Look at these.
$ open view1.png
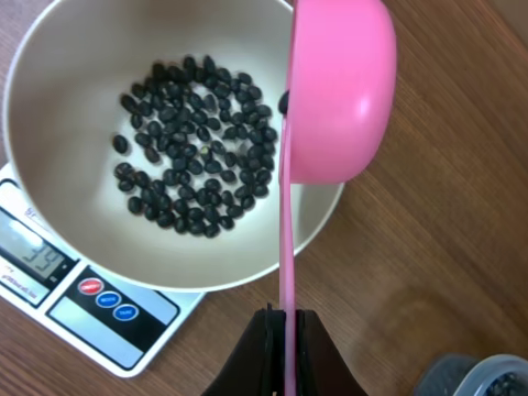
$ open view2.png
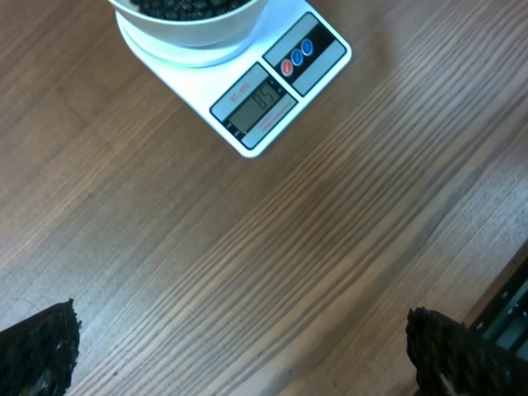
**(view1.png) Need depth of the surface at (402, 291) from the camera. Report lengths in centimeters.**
The surface at (402, 291) sits about 31.1 cm away.

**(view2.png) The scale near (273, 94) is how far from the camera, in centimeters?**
Its depth is about 33.5 cm.

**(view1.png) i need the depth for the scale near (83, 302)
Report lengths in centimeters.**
24.2 cm from the camera.

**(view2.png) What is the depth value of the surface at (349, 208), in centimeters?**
Estimated at 34.8 cm.

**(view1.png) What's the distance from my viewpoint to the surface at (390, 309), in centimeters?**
Roughly 30.8 cm.

